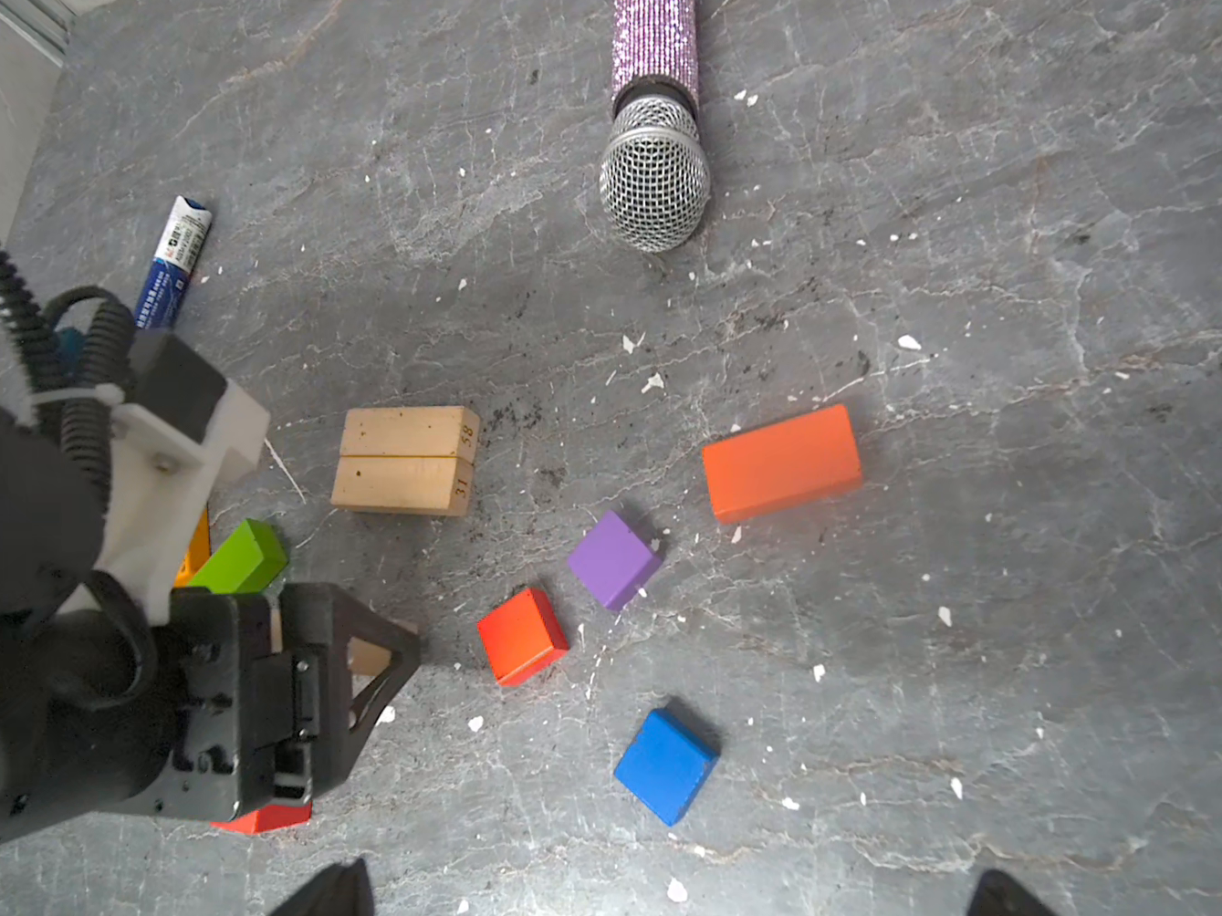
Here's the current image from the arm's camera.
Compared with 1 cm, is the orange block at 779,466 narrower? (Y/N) N
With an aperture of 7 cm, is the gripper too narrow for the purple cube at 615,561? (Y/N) N
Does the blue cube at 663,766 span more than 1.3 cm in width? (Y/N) Y
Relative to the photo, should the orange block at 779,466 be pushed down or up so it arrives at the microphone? up
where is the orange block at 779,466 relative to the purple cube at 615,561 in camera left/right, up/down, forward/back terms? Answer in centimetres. right by 6.7 cm, up by 3.6 cm, back by 1.5 cm
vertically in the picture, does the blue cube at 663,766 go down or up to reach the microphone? up
